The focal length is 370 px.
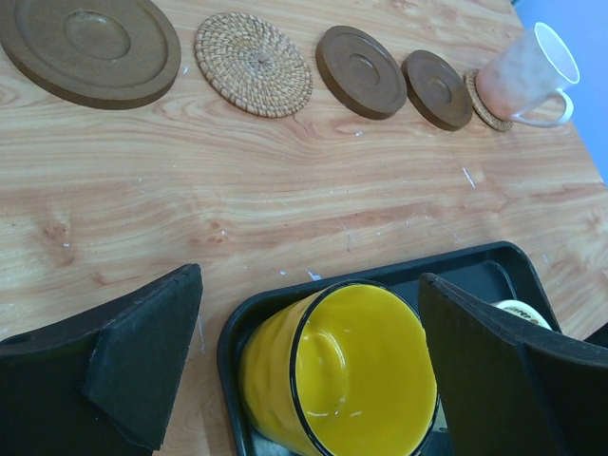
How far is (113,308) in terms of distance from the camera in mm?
97

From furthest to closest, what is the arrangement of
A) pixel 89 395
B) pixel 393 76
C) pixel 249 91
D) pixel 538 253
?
pixel 538 253 > pixel 393 76 > pixel 249 91 > pixel 89 395

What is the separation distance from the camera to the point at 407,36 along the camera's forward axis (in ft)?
1.543

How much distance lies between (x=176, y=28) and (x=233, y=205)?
0.158m

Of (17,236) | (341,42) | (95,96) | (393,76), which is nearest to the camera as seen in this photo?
(17,236)

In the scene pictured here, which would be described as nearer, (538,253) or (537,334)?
(537,334)

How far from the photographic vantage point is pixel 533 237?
454 millimetres

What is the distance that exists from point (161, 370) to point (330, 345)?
0.158 meters

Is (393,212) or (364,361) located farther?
(393,212)

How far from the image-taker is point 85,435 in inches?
3.03

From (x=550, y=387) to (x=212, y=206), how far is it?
0.228 metres

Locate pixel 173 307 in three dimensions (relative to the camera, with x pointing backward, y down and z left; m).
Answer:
(-0.120, 0.025, 0.044)

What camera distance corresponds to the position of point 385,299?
0.667 feet

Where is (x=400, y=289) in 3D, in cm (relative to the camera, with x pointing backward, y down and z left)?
(-31.5, 4.9, -7.7)

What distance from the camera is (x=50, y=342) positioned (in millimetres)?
70

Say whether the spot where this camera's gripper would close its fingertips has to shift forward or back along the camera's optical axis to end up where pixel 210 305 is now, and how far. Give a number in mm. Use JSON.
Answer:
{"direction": "forward", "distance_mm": 86}

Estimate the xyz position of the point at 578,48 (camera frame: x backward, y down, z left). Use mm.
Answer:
(-682, -339, -499)

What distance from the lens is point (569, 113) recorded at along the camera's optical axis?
16.93 inches

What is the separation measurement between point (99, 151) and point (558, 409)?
10.18 inches

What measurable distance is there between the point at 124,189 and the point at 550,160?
1.919ft

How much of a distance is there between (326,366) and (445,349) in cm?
14.6

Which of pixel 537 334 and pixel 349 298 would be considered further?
pixel 349 298

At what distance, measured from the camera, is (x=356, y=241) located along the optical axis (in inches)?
12.29

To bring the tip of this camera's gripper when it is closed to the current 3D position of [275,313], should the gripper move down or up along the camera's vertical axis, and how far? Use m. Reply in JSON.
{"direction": "down", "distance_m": 0.032}

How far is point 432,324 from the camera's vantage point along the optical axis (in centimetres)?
12.9

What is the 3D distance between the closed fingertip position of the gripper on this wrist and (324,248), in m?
0.145

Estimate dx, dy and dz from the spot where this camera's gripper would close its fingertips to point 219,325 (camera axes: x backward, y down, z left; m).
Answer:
(-0.084, 0.041, 0.056)
